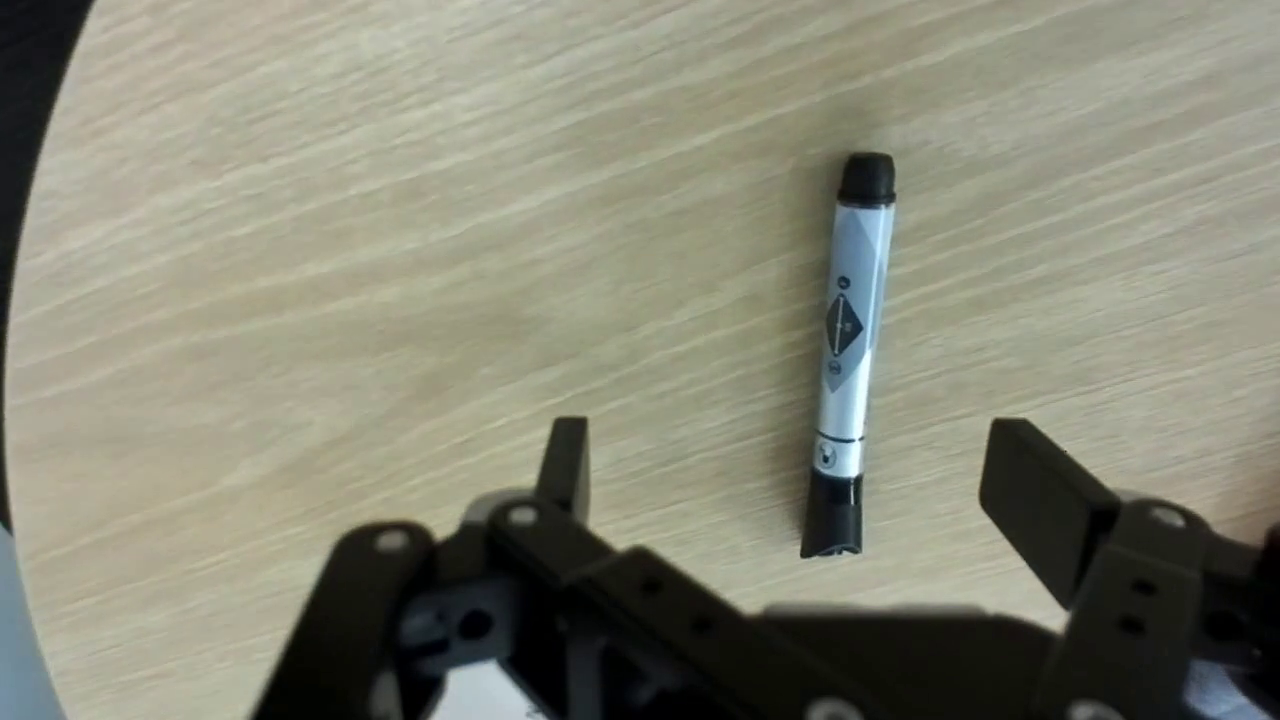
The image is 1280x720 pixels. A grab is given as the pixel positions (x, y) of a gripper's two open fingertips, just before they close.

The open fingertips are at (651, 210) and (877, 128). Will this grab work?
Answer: No

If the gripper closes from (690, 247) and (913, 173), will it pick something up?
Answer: No

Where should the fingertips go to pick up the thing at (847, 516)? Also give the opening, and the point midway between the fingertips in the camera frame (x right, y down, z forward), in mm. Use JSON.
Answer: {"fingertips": [[783, 371], [902, 374]], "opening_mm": 37, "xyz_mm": [62, 4, 231]}

